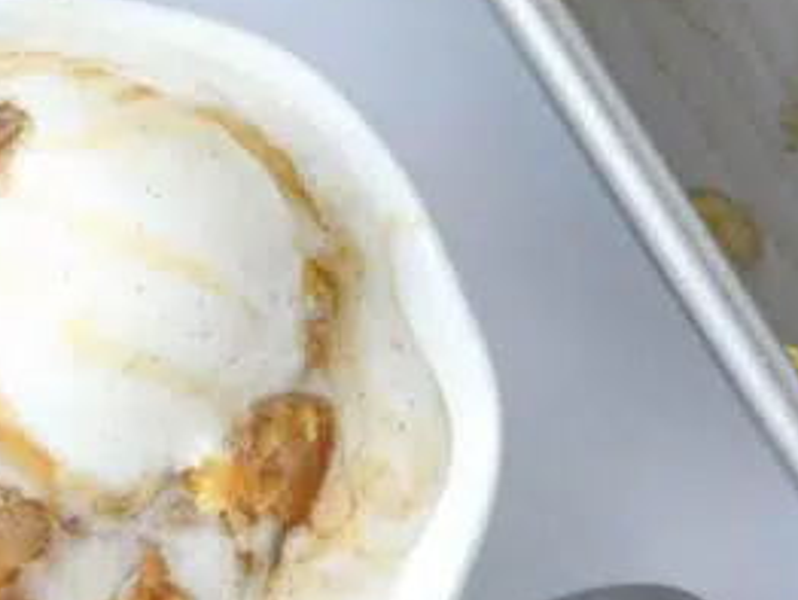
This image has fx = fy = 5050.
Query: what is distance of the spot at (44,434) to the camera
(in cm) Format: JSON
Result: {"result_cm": 61.8}
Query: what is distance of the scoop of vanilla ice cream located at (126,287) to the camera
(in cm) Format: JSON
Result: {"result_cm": 61.5}
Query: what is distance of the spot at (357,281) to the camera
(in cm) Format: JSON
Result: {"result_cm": 63.4}
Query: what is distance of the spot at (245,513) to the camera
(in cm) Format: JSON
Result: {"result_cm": 62.4}
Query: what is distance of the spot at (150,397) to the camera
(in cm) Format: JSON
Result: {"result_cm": 61.9}
